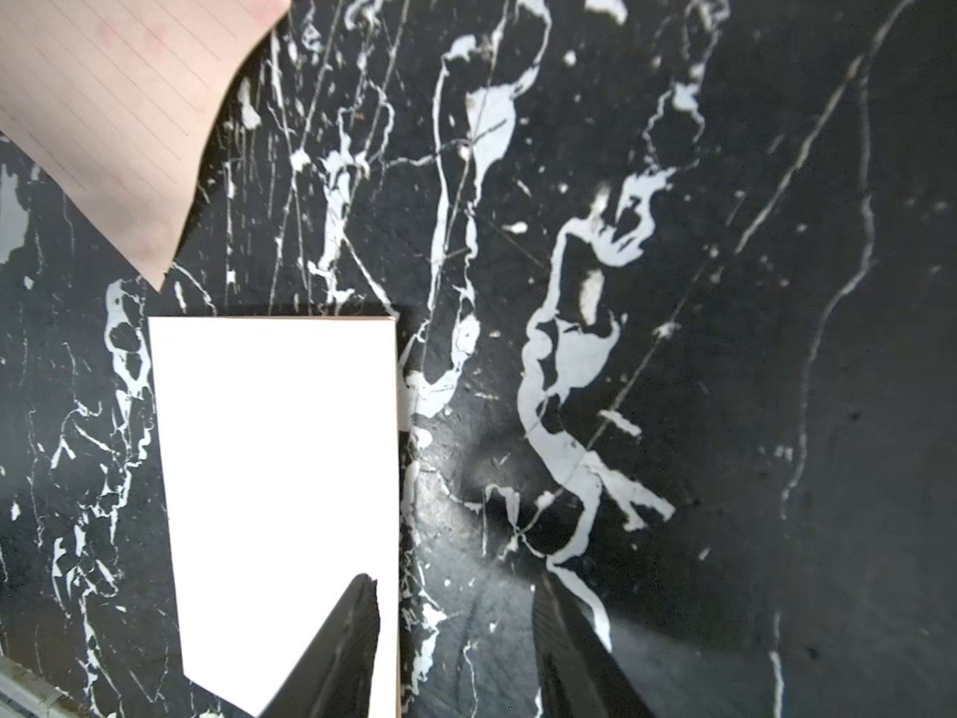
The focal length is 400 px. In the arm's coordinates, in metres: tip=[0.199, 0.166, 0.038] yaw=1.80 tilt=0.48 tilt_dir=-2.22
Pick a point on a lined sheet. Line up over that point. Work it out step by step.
Lined sheet: pixel (100, 81)
Spot straight below the gripper: (487, 536)
Offset right in the picture ≈ -0.146 m
Offset up in the picture ≈ 0.141 m
Picture right, in the arm's axes = (cos(yaw), sin(yaw)) = (cos(1.80), sin(1.80)) = (-0.227, 0.974)
Picture up, in the arm's axes = (-sin(yaw), cos(yaw)) = (-0.974, -0.227)
Move = offset right × picture right + offset up × picture up = -0.146 × (-0.227, 0.974) + 0.141 × (-0.974, -0.227) = (-0.104, -0.174) m
Goal = tip + move = (0.199, 0.166) + (-0.104, -0.174) = (0.095, -0.008) m
Distance to move = √((-0.104)² + (-0.174)²) = 0.203 m
Lined up to begin with (within 0.02 m)? 0.203 ≥ 0.02, so no
